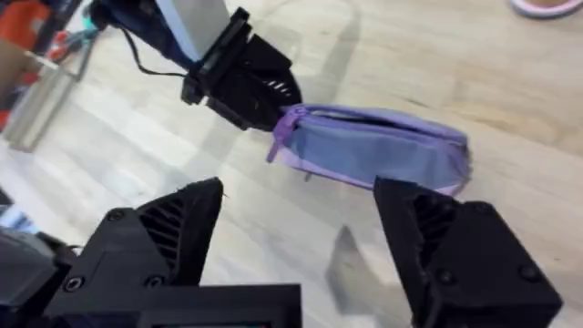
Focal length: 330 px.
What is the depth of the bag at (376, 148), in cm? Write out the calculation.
Physical size ≈ 20.6 cm
Opposite edges: (274, 140), (468, 156)
Apparent size = sqrt((468 - 274)^2 + (156 - 140)^2) = 195 px
Distance from the camera = focal length * physical size / apparent size = 330 * 20.6 / 195 = 34.9 cm
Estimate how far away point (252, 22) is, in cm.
55.3
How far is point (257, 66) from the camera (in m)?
0.349
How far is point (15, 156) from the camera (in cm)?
69.9
